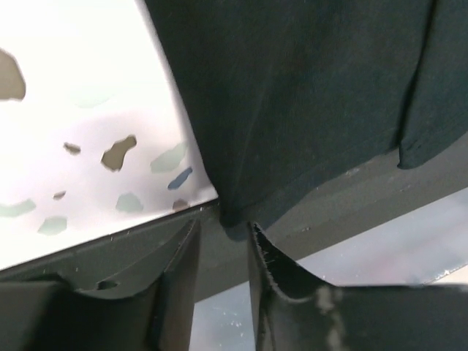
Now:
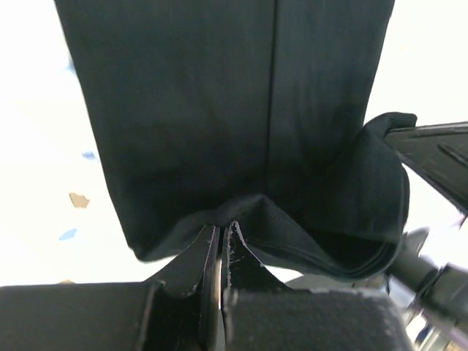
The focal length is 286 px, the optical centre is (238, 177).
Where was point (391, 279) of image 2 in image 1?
out of view
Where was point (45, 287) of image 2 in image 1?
on the gripper
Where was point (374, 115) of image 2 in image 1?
out of view
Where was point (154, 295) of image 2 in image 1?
on the gripper
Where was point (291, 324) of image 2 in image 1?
on the gripper
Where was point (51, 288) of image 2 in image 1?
on the gripper
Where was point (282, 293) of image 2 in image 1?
on the gripper
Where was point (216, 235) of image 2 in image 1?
on the gripper
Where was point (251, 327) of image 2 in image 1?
on the gripper
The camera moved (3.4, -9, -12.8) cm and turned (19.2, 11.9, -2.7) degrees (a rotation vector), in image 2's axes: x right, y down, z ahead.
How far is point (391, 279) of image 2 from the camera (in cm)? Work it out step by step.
In image 1: out of view, so can't triangulate
Depth ≈ 47.4 cm
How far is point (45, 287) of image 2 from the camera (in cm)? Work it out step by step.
In image 1: it moves with the camera, so can't triangulate
Depth ≈ 3.3 cm
